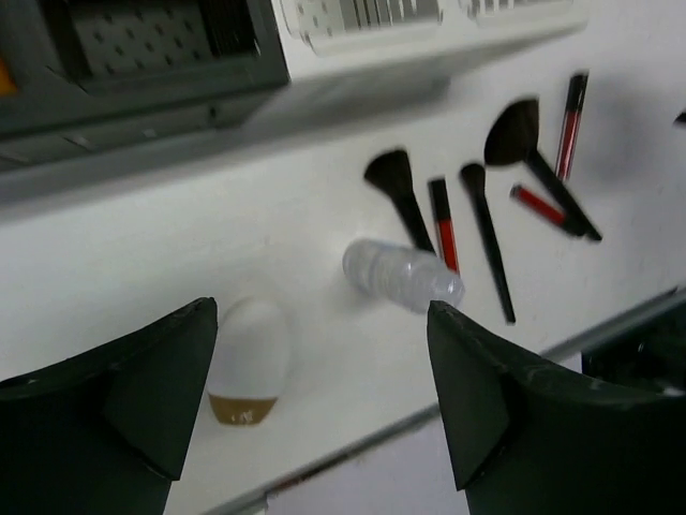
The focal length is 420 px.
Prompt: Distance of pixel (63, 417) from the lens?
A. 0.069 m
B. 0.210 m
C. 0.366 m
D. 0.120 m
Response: A. 0.069 m

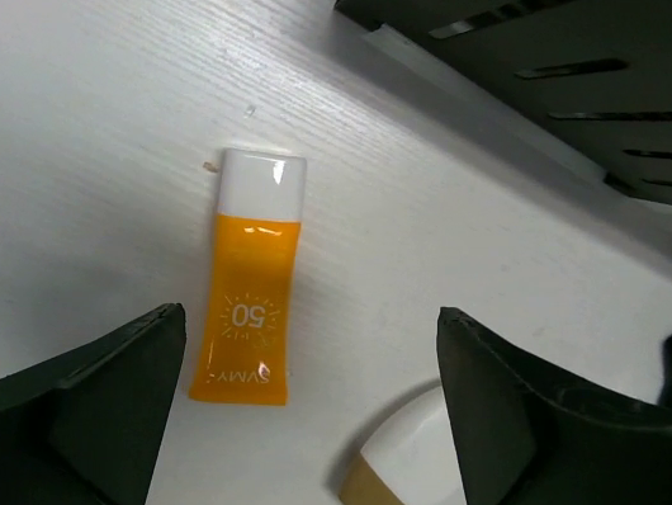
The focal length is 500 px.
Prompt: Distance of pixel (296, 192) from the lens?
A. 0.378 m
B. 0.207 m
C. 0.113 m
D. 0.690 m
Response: B. 0.207 m

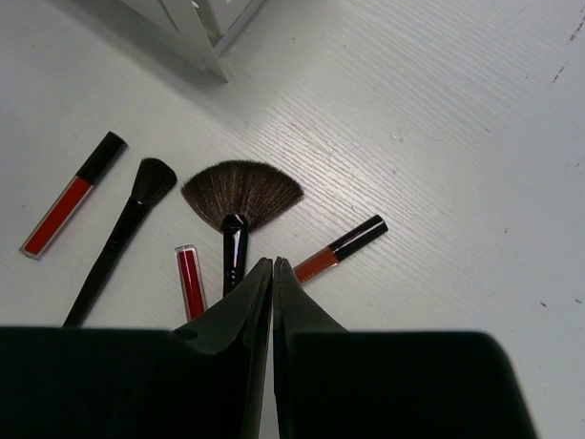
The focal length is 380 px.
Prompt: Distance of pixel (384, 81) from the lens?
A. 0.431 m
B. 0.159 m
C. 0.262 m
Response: C. 0.262 m

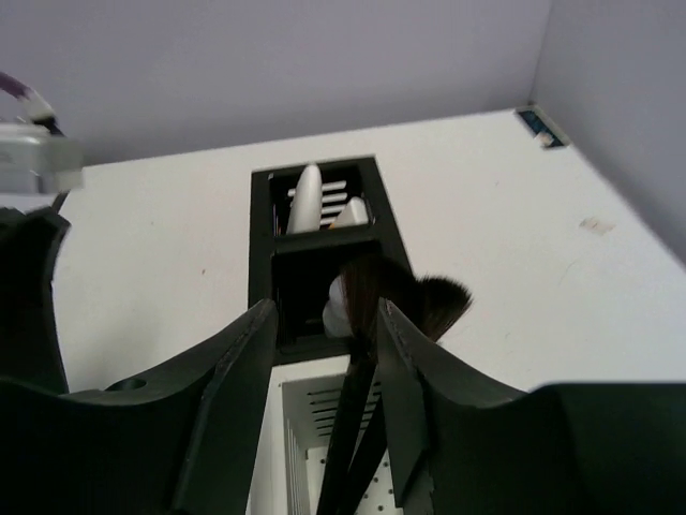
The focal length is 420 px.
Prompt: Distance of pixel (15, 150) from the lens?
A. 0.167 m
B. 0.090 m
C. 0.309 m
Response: A. 0.167 m

